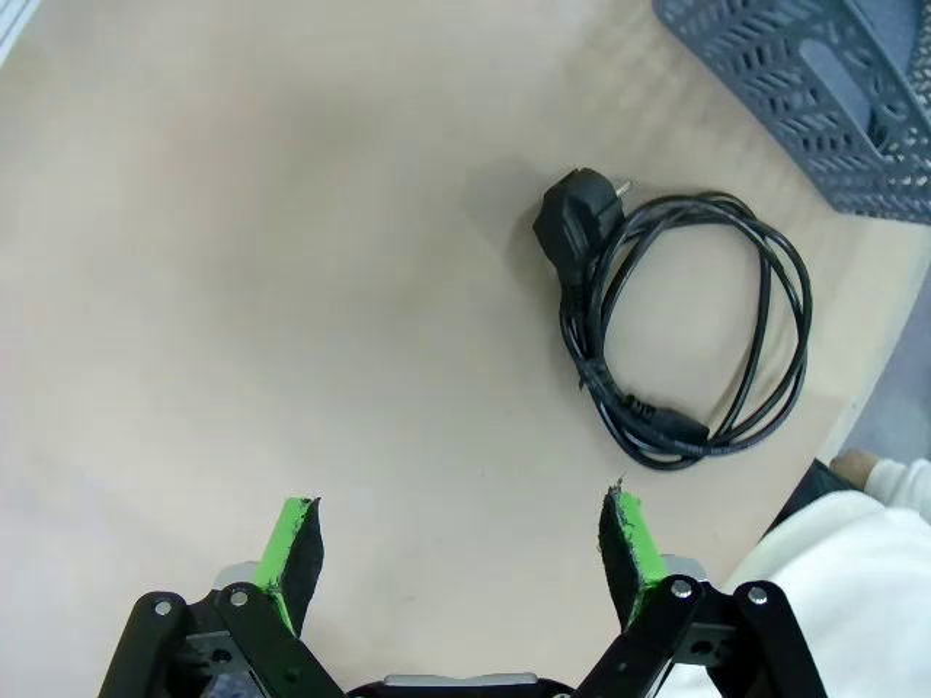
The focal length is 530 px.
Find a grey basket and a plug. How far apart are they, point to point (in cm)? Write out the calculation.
Grey basket: at (832, 73), depth: about 26.6 cm
Plug: at (579, 211), depth: about 22.8 cm
Difference across the image: about 25.1 cm
Depth difference = 26.6 - 22.8 = 3.8 cm
Total distance = sqrt(difference across the image^2 + depth difference^2) = sqrt(25.1^2 + 3.8^2) = 25.4 cm
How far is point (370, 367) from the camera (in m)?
0.261
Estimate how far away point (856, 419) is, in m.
1.504
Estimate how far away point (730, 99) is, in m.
0.262
